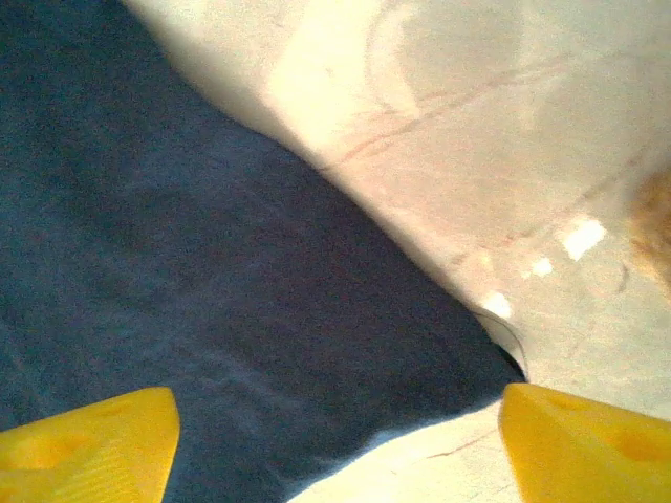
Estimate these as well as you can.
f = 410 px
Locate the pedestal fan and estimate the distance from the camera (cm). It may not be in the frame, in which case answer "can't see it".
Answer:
can't see it
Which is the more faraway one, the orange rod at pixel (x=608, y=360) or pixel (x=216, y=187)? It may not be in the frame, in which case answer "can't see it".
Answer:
can't see it
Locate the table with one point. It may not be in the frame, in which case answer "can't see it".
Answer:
(x=472, y=126)
